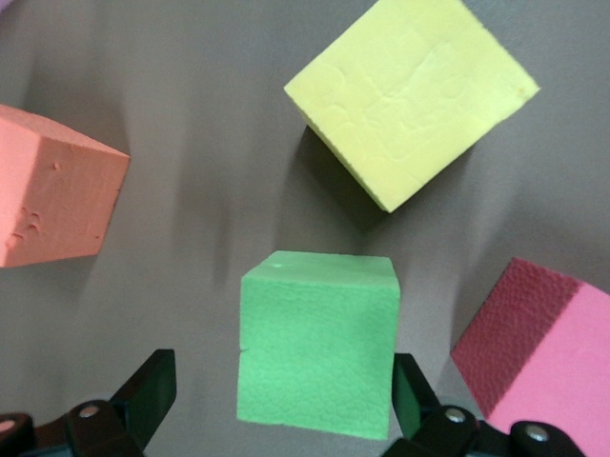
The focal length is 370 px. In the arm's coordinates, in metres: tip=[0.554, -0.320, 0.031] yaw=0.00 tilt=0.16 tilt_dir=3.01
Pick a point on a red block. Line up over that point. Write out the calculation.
Red block: at (543, 353)
Spot straight below the gripper: (284, 372)
Offset right in the picture ≈ 0.097 m
Offset up in the picture ≈ 0.021 m
Picture right, in the arm's axes = (cos(yaw), sin(yaw)) = (cos(0.00), sin(0.00)) = (1.000, 0.000)
Picture up, in the arm's axes = (-sin(yaw), cos(yaw)) = (0.000, 1.000)
Move = offset right * picture right + offset up * picture up = 0.097 * (1.000, 0.000) + 0.021 * (0.000, 1.000) = (0.097, 0.021) m
New position = tip + move = (0.554, -0.320) + (0.097, 0.021) = (0.651, -0.299) m
Distance to move = sqrt(0.097^2 + 0.021^2) = 0.099 m
Lined up already (within 0.02 m)? 0.099 >= 0.02, so no
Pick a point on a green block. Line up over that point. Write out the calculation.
Green block: at (316, 344)
Spot straight below the gripper: (284, 372)
Offset right in the picture ≈ 0.018 m
Offset up in the picture ≈ 0.021 m
Picture right, in the arm's axes = (cos(yaw), sin(yaw)) = (cos(0.00), sin(0.00)) = (1.000, 0.000)
Picture up, in the arm's axes = (-sin(yaw), cos(yaw)) = (0.000, 1.000)
Move = offset right * picture right + offset up * picture up = 0.018 * (1.000, 0.000) + 0.021 * (0.000, 1.000) = (0.018, 0.021) m
New position = tip + move = (0.554, -0.320) + (0.018, 0.021) = (0.572, -0.299) m
Distance to move = sqrt(0.018^2 + 0.021^2) = 0.028 m
Lined up already (within 0.02 m)? 0.028 >= 0.02, so no
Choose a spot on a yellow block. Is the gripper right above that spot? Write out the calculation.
Yellow block: at (412, 95)
Spot straight below the gripper: (284, 372)
Offset right in the picture ≈ 0.053 m
Offset up in the picture ≈ 0.111 m
Picture right, in the arm's axes = (cos(yaw), sin(yaw)) = (cos(0.00), sin(0.00)) = (1.000, 0.000)
Picture up, in the arm's axes = (-sin(yaw), cos(yaw)) = (0.000, 1.000)
Move = offset right * picture right + offset up * picture up = 0.053 * (1.000, 0.000) + 0.111 * (0.000, 1.000) = (0.053, 0.111) m
New position = tip + move = (0.554, -0.320) + (0.053, 0.111) = (0.607, -0.209) m
Distance to move = sqrt(0.053^2 + 0.111^2) = 0.123 m
Lined up (within 0.02 m)? 0.123 >= 0.02, so no
